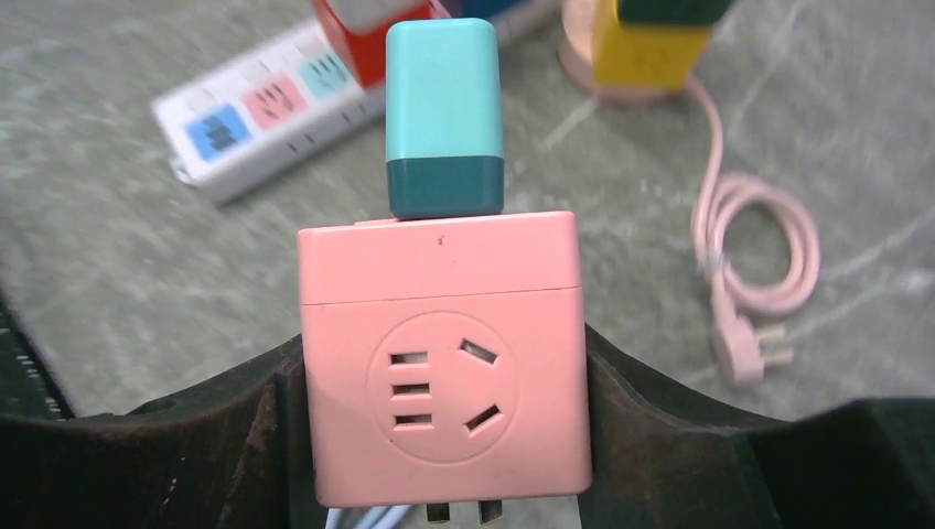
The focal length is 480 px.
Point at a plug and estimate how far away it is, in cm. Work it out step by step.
Position in the image: (744, 360)
Opposite edges: (744, 316), (761, 378)
Apparent span = √((761 − 744)² + (378 − 316)²) = 64 px
Real span ≈ 3.3 cm
Distance from the camera = focal length × real span / apparent span = 480 × 3.3 / 64 = 24.8 cm
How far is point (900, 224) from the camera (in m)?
0.311
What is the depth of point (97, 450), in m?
0.047
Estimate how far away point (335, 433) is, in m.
0.097
